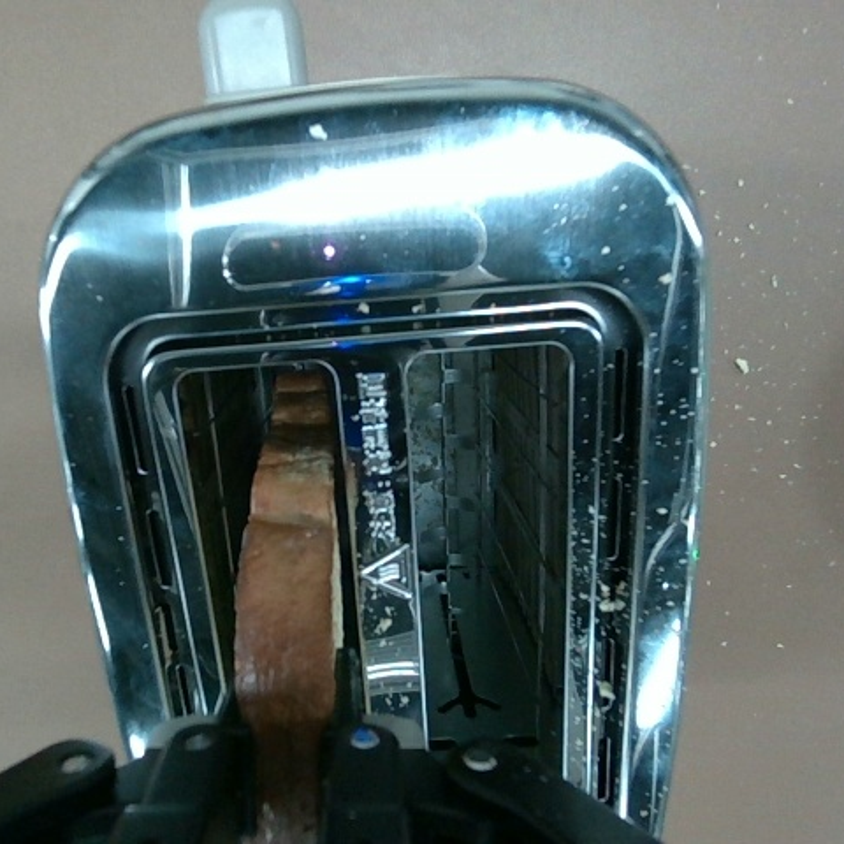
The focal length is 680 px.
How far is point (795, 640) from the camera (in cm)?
37.3
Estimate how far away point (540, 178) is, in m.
0.132
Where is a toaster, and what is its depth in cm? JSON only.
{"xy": [472, 250], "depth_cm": 13.5}
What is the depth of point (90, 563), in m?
0.157
